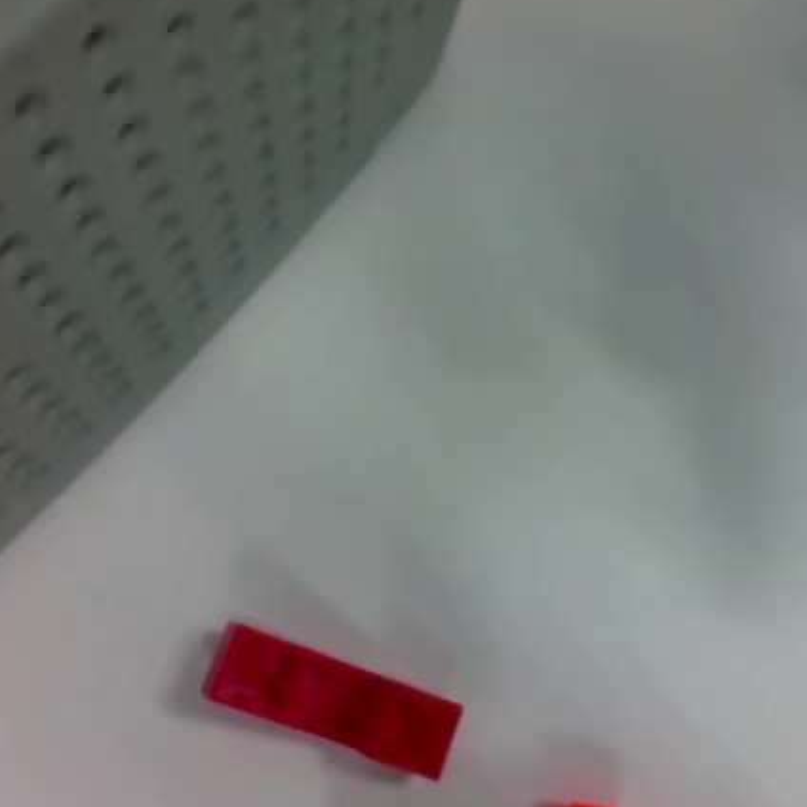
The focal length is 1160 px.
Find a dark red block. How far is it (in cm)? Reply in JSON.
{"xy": [286, 684], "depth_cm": 22.9}
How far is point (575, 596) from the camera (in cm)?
24.3
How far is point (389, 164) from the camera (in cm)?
25.6
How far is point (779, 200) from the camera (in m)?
0.26
